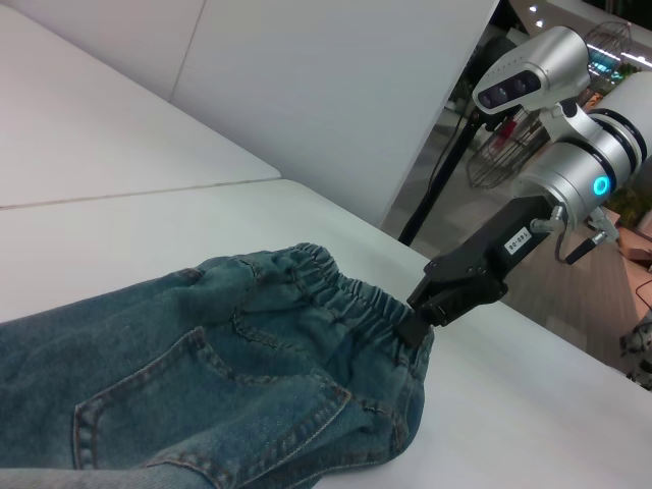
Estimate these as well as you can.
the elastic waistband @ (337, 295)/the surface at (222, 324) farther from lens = elastic waistband @ (337, 295)
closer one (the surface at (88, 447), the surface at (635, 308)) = surface at (88, 447)
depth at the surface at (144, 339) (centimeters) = 34.8
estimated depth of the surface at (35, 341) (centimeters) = 31.9
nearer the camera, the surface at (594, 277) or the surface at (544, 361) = surface at (544, 361)
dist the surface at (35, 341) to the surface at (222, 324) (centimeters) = 11.6
